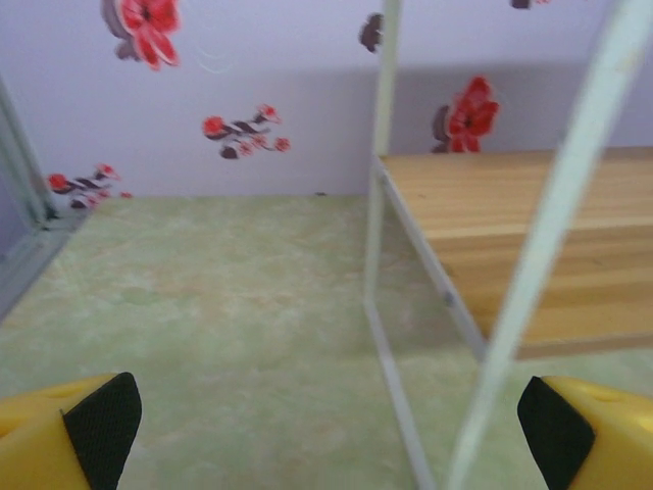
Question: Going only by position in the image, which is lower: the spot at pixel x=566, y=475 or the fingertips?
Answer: the spot at pixel x=566, y=475

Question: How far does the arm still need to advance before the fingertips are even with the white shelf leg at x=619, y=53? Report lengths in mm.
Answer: 38 mm

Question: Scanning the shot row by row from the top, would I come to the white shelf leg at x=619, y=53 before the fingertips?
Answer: yes

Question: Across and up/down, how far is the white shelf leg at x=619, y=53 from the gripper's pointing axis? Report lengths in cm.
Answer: 6.8 cm right, then 6.6 cm up

